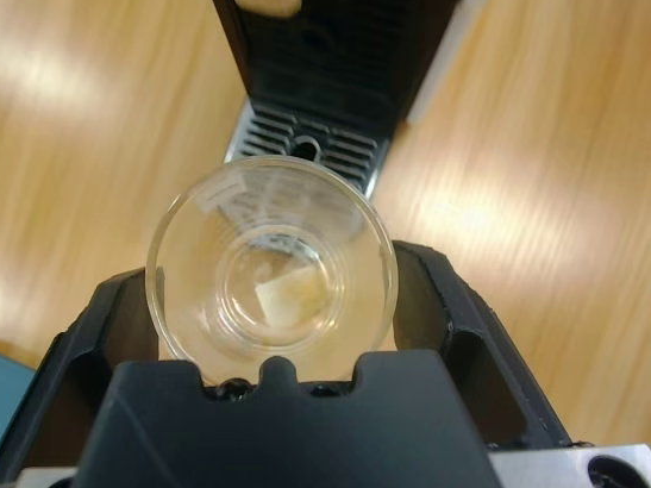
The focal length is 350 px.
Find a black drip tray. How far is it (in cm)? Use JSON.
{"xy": [268, 130], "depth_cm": 19.5}
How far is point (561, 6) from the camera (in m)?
0.20
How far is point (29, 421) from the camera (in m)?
0.07
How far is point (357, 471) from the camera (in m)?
0.04
